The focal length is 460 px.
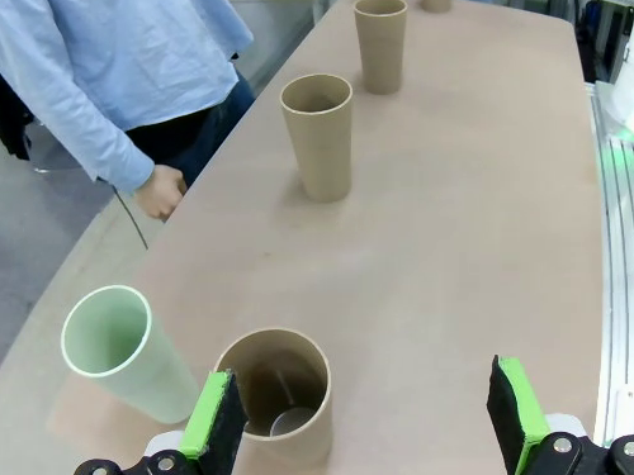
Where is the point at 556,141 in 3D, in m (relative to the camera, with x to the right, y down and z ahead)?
(0.394, -0.163, 0.677)

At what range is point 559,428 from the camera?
3.71 inches

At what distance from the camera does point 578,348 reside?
45.4cm

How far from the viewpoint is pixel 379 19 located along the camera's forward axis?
0.66m

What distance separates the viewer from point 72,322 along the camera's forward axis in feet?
1.20

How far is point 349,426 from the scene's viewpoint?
0.44 m

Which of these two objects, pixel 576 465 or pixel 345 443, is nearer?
pixel 576 465

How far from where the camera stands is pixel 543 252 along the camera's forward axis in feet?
1.78

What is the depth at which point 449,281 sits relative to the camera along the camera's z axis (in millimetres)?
533

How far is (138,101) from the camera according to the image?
2.272 ft

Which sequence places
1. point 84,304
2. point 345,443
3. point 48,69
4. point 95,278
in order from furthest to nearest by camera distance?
1. point 95,278
2. point 48,69
3. point 345,443
4. point 84,304

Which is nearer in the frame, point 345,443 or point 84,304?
point 84,304

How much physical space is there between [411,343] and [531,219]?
25.4cm

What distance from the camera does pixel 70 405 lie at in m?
0.48

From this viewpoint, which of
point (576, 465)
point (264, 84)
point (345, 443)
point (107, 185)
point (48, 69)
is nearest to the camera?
point (576, 465)

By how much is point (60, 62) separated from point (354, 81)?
1.708ft

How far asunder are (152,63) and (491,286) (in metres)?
0.60

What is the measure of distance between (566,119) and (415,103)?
0.27 meters

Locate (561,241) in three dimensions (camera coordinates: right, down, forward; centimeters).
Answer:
(32.5, 0.3, 55.2)

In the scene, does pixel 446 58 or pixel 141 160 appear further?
pixel 446 58

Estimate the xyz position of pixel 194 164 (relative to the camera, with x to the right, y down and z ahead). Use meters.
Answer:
(-0.228, -0.138, 0.827)

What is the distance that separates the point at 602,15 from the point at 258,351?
2319 millimetres

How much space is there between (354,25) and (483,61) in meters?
0.32
